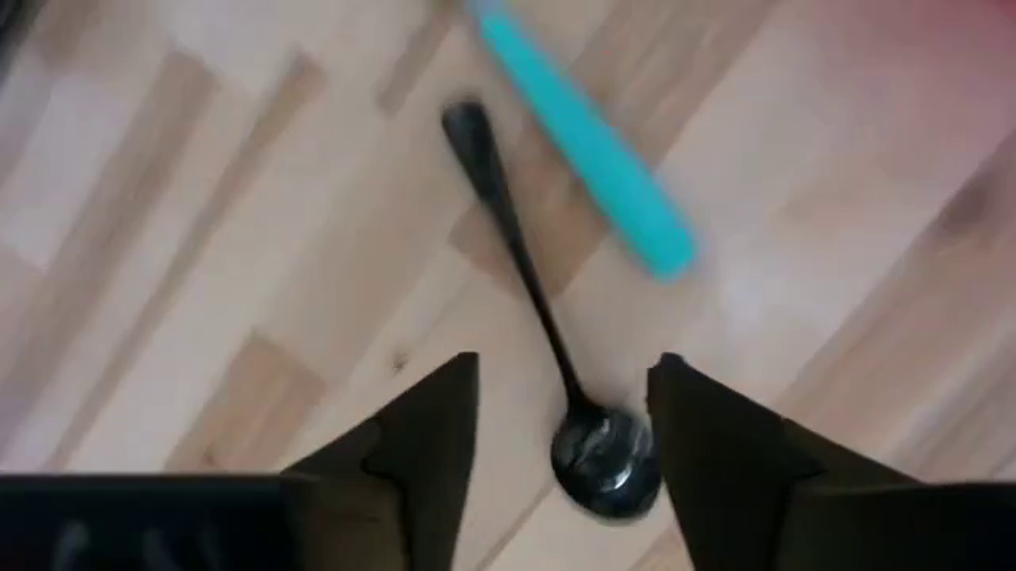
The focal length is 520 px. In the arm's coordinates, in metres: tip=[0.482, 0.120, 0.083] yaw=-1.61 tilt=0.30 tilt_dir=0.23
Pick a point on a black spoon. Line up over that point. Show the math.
Black spoon: at (605, 465)
Where the gripper would land: (555, 323)
Offset right in the picture ≈ 0.018 m
Offset up in the picture ≈ -0.052 m
Picture right, in the arm's axes = (cos(yaw), sin(yaw)) = (cos(-1.61), sin(-1.61)) = (-0.039, -0.999)
Picture up, in the arm's axes = (-sin(yaw), cos(yaw)) = (0.999, -0.039)
Move = offset right × picture right + offset up × picture up = 0.018 × (-0.039, -0.999) + (-0.052) × (0.999, -0.039) = (-0.053, -0.016) m
Target = tip + move = (0.482, 0.120) + (-0.053, -0.016) = (0.429, 0.104) m
Length of the move = √((-0.053)² + (-0.016)²) = 0.055 m
Already lined up (within 0.02 m)? 0.055 ≥ 0.02, so no
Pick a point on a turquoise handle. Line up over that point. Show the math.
Turquoise handle: at (629, 197)
Where the gripper would land: (555, 323)
Offset right in the picture ≈ 0.023 m
Offset up in the picture ≈ 0.043 m
Picture right, in the arm's axes = (cos(yaw), sin(yaw)) = (cos(-1.61), sin(-1.61)) = (-0.039, -0.999)
Picture up, in the arm's axes = (-sin(yaw), cos(yaw)) = (0.999, -0.039)
Move = offset right × picture right + offset up × picture up = 0.023 × (-0.039, -0.999) + 0.043 × (0.999, -0.039) = (0.042, -0.025) m
Target = tip + move = (0.482, 0.120) + (0.042, -0.025) = (0.524, 0.095) m
Length of the move = √(0.042² + (-0.025)²) = 0.049 m
Already lined up (within 0.02 m)? 0.049 ≥ 0.02, so no
